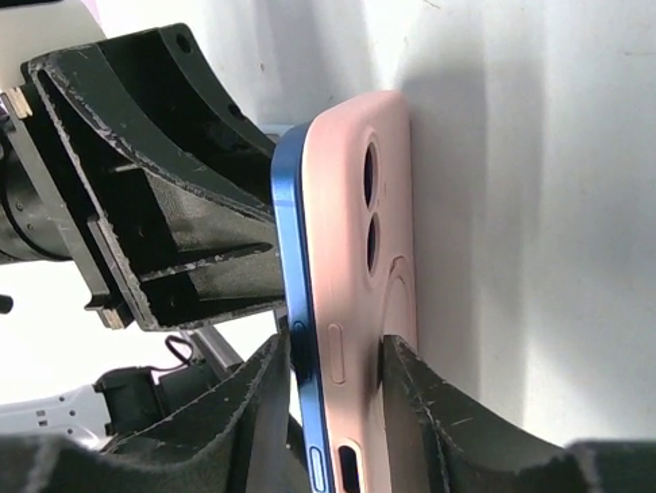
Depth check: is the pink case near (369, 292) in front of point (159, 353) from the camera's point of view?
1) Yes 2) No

1

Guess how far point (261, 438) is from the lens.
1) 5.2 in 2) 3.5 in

2

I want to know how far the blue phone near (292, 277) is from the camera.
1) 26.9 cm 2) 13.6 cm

2

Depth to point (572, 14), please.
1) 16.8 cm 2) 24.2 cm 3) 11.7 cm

3

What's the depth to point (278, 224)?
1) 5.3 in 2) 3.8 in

1

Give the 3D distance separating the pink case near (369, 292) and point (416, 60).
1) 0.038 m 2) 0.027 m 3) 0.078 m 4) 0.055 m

3

